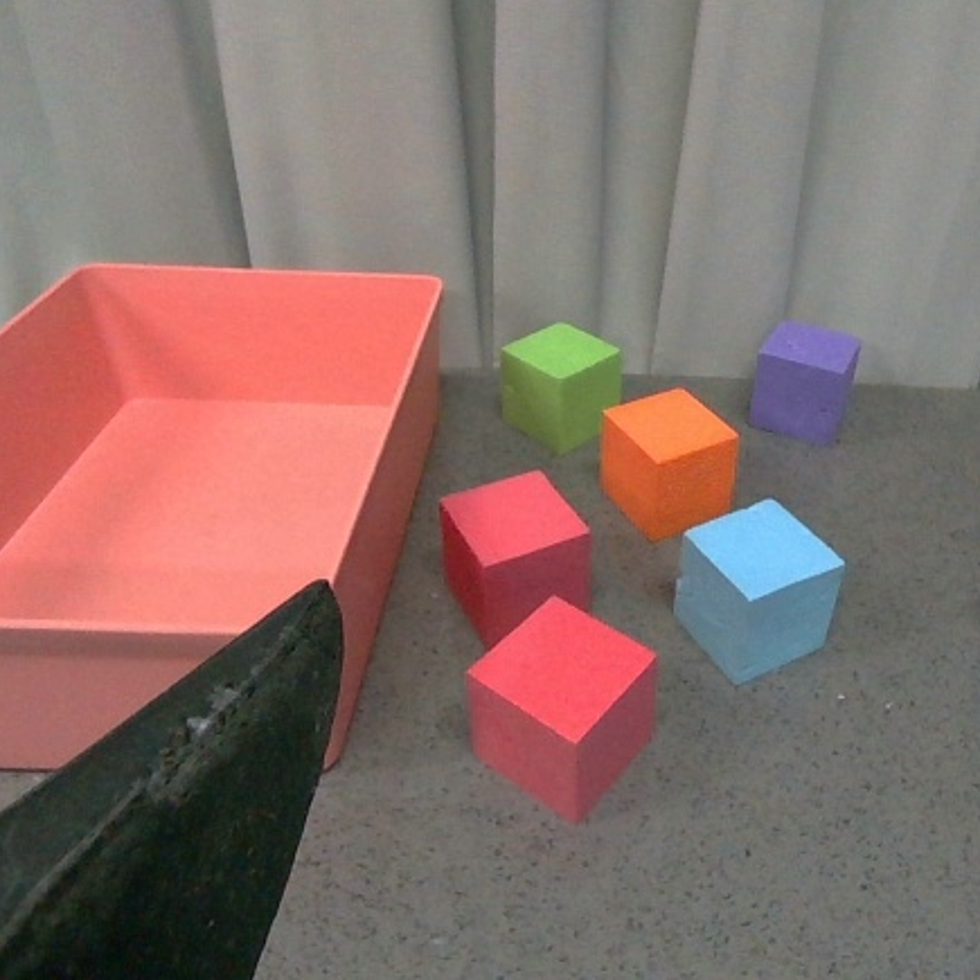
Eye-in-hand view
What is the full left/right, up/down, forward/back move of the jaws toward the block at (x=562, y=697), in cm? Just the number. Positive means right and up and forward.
(-3.7, -20.5, 19.1)
